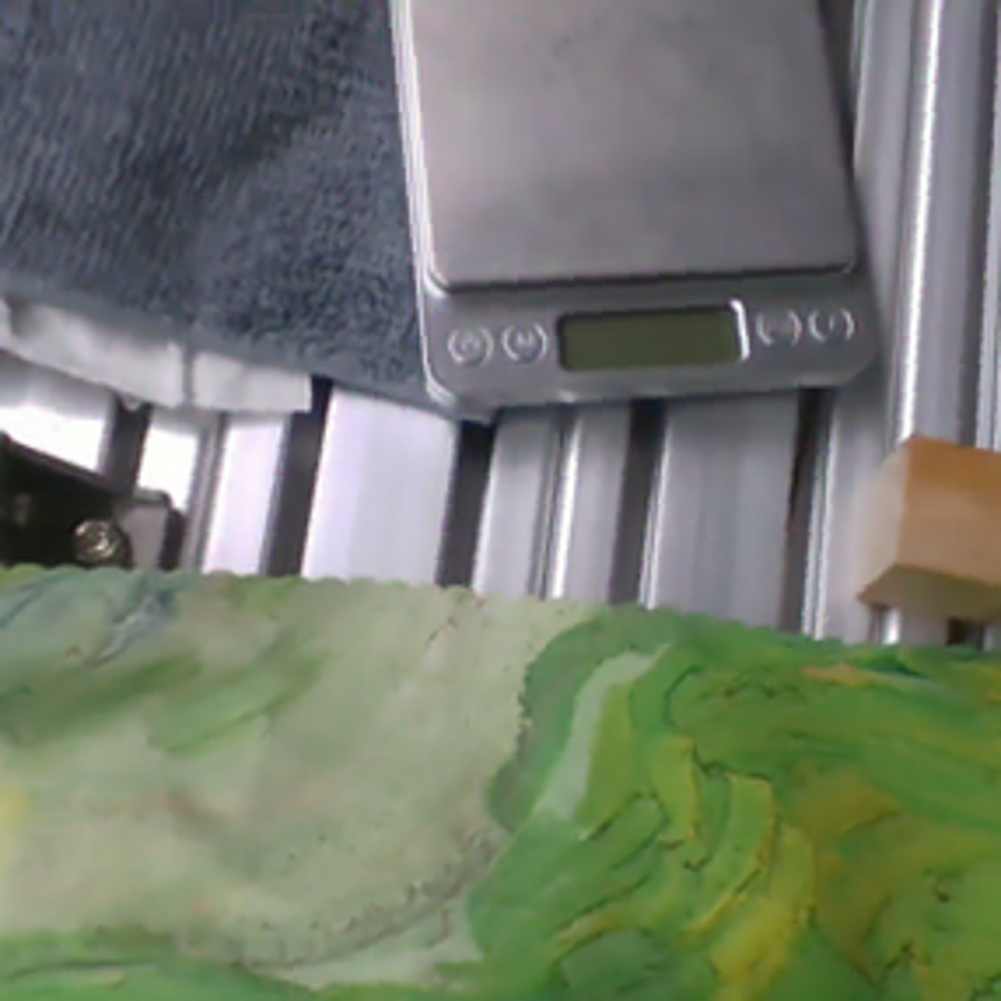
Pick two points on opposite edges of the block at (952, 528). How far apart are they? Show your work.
Real size ~ 3.8 cm
Edge pixels: (940, 613), (964, 447)
Apparent size = sqrt((964 - 940)**2 + (613 - 447)**2) = 168 px
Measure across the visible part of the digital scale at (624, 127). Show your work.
Real size ~ 10.5 cm
Edge pixels: (409, 206), (849, 179)
Apparent size = sqrt((849 - 409)**2 + (206 - 179)**2) = 441 px
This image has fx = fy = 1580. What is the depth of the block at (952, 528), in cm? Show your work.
Distance from the camera = focal length * real size / apparent size = 1580 * 3.8 / 168 = 35.7 cm
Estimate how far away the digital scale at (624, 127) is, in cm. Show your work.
Distance from the camera = focal length * real size / apparent size = 1580 * 10.5 / 441 = 37.6 cm
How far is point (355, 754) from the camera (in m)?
0.348
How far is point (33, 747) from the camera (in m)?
0.339
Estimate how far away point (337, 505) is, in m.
0.367
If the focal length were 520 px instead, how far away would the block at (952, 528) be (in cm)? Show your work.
Distance from the camera = focal length * real size / apparent size = 520 * 3.8 / 168 = 11.8 cm
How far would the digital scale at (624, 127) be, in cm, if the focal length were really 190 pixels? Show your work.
Distance from the camera = focal length * real size / apparent size = 190 * 10.5 / 441 = 4.5 cm
